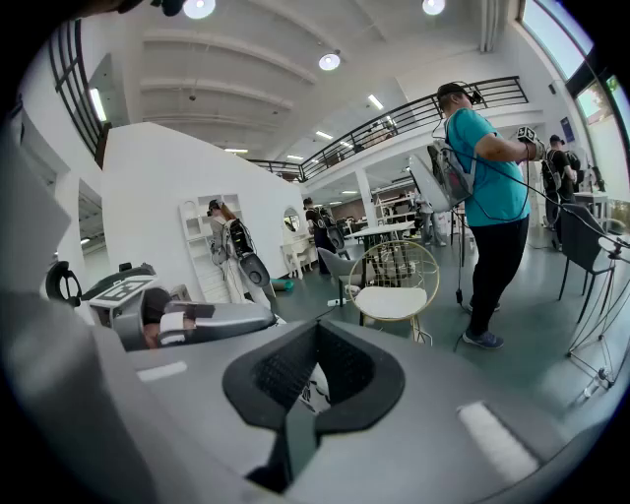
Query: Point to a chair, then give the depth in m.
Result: (396, 301), 0.70 m
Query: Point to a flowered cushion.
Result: This image doesn't seem to have a flowered cushion in it.
